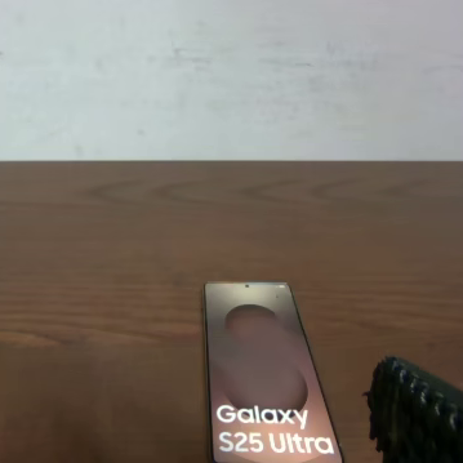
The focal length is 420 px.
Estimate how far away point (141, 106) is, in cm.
56.8
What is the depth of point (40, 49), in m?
0.518
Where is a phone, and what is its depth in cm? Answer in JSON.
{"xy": [270, 422], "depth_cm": 25.7}
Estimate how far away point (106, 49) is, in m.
0.525
